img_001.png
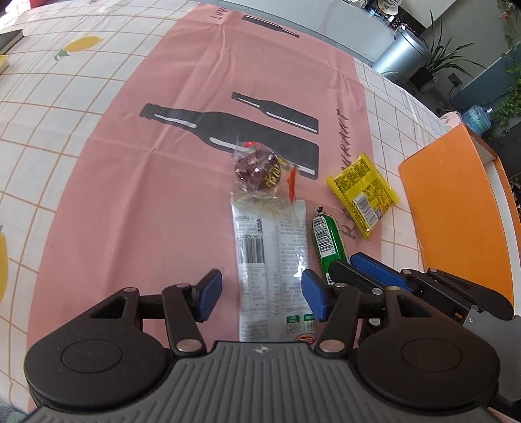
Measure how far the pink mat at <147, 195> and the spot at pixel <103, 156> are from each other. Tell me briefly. I'd say 54mm.
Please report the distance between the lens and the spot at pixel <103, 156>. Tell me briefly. Close to 160mm.
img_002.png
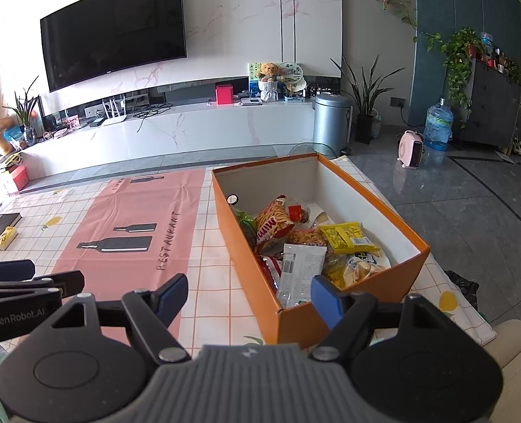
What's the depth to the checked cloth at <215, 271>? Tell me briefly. I'd say 402mm.
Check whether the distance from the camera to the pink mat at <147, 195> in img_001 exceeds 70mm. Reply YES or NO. YES
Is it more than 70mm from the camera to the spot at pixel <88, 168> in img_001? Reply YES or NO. YES
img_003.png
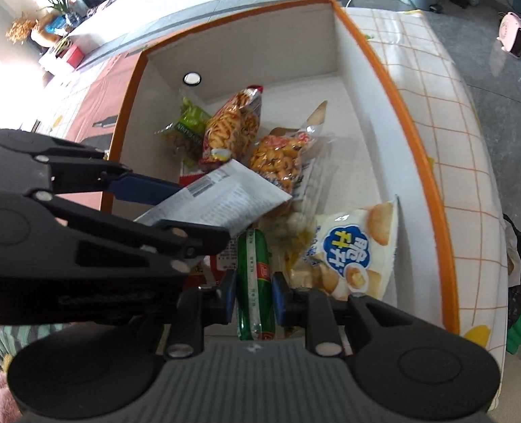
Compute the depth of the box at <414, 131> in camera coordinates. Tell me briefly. Roughly 120mm from the viewpoint.
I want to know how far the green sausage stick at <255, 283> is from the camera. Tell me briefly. It's roughly 136mm from the lens.
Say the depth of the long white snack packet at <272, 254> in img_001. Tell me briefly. Roughly 173mm from the viewpoint.
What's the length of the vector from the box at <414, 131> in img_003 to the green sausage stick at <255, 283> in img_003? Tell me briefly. Estimated: 126mm.
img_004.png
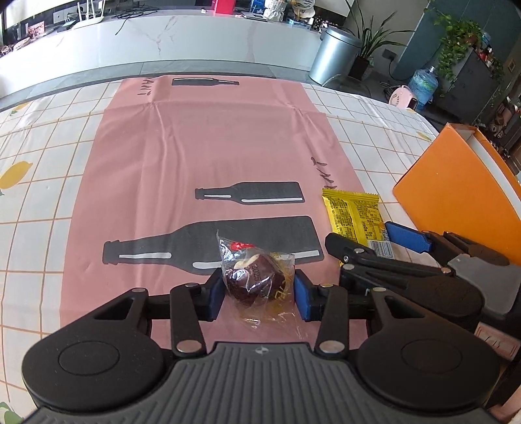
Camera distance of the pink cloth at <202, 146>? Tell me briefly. I'd say 231mm.
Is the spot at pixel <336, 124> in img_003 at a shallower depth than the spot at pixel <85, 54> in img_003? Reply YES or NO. YES
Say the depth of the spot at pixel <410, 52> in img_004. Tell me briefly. Approximately 1612mm.
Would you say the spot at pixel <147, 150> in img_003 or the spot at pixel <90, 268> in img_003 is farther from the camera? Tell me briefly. The spot at pixel <147, 150> in img_003 lies farther out.
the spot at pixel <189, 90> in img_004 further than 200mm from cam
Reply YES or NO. YES
